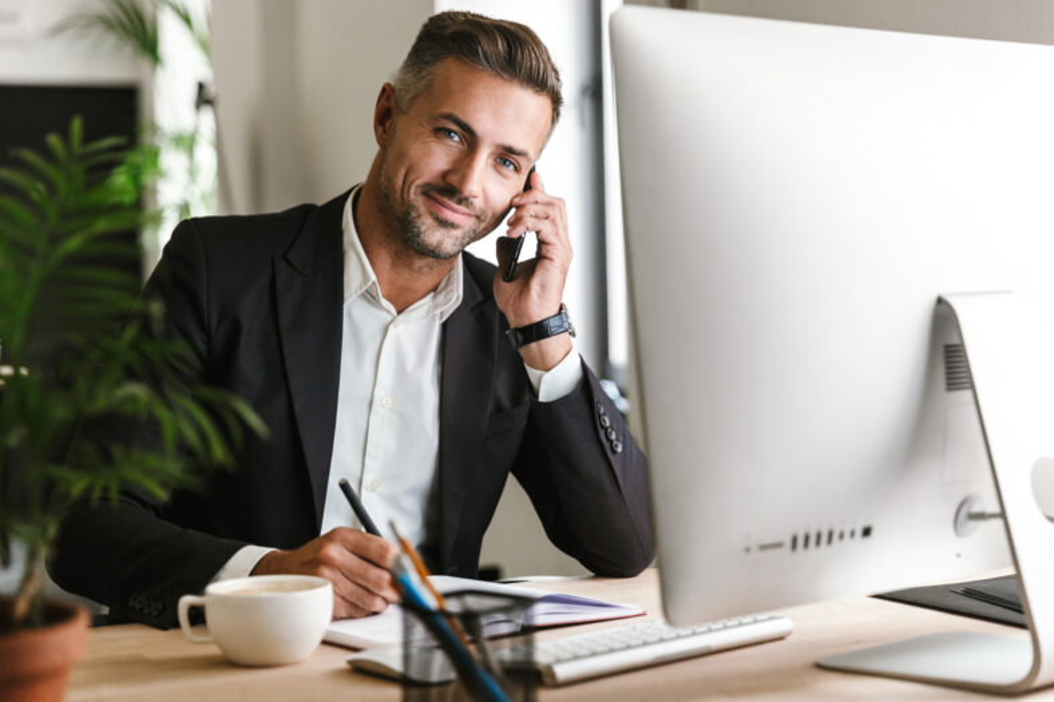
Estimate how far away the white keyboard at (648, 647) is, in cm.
92.6
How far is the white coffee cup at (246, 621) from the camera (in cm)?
89.9
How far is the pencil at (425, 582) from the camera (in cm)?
69.7
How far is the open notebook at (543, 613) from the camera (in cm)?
106.6
